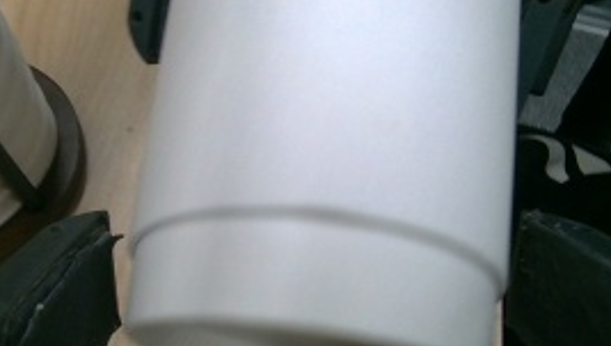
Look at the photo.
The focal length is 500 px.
<question>The surface at (x=83, y=3): how much farther than the surface at (x=314, y=122)?</question>
<answer>17.7 centimeters</answer>
<question>The surface at (x=575, y=69): how much farther than the surface at (x=129, y=154)?</question>
<answer>107.8 centimeters</answer>
<question>The surface at (x=76, y=97): how much farther than the surface at (x=344, y=104)?</question>
<answer>14.8 centimeters</answer>
<question>From where this photo was taken, how far away is the surface at (x=115, y=111)?</question>
<answer>22.2 centimeters</answer>
<question>How far is the surface at (x=83, y=3) away from the surface at (x=344, y=104)?</question>
<answer>22.7 centimeters</answer>
<question>How far is it from the surface at (x=115, y=111) over to the surface at (x=575, y=69)?</question>
<answer>131.7 centimeters</answer>
